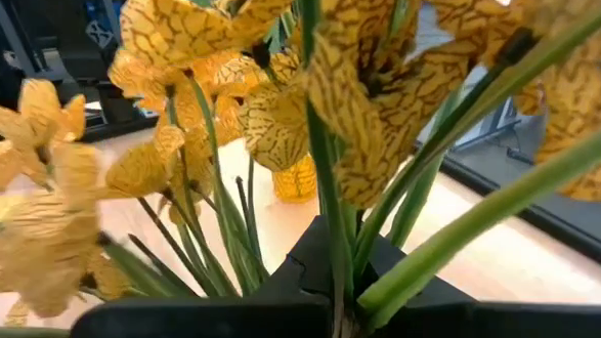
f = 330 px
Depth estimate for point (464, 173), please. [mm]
~465 mm.

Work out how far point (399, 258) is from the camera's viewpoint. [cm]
~7.4 cm.

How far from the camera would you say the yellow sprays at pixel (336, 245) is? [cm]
~7.7 cm.

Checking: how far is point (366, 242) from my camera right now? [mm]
~80 mm.

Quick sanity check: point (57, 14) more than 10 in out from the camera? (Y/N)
Y.

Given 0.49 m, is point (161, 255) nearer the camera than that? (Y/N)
Y.

